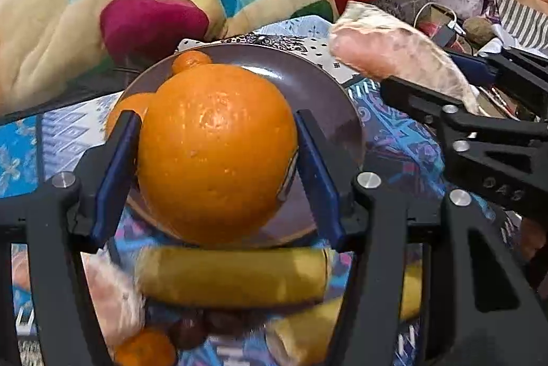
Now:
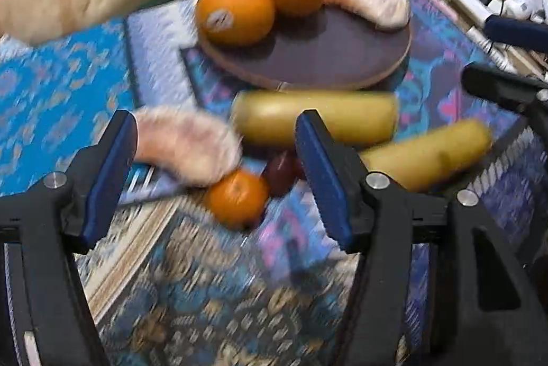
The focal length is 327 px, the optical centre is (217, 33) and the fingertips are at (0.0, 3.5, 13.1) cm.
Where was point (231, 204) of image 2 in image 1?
[136, 364]
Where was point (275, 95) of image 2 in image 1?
[185, 252]
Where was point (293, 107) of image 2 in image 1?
[205, 268]
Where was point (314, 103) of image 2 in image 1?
[230, 266]
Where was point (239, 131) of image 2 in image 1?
[143, 293]
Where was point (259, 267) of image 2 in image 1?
out of view
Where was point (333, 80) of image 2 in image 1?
[255, 237]
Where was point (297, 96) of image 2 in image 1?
[209, 255]
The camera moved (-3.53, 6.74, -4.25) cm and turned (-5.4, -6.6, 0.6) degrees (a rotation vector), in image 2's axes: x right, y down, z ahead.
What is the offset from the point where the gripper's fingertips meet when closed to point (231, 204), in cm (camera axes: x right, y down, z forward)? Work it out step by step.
Match in image 1: (136, 364)
Lens distortion: too large to triangulate
Estimated depth ≈ 15.9 cm
Right of the camera ≈ 0.8 cm
Down from the camera ≈ 9.2 cm
From the fingertips = (right, down, depth) − fingertips = (0.8, 9.2, 15.9) − (0.0, 3.5, 13.1) = (0.8, 5.7, 2.8) cm
Would closing now pinch that exact spot? no
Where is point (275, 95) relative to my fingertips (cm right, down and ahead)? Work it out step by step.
Match in image 1: (185, 252)
Lens distortion: too large to triangulate
Estimated depth ≈ 20.2 cm
Right of the camera = (x − centre x) × depth ÷ focal length = (275 − 217) × 20.2 ÷ 327 = 3.6 cm
Down from the camera = (y − centre y) × depth ÷ focal length = (95 − 33) × 20.2 ÷ 327 = 3.8 cm
From the fingertips = (right, down, depth) − fingertips = (3.6, 3.8, 20.2) − (0.0, 3.5, 13.1) = (3.6, 0.3, 7.1) cm
Would closing now pinch that exact spot? no
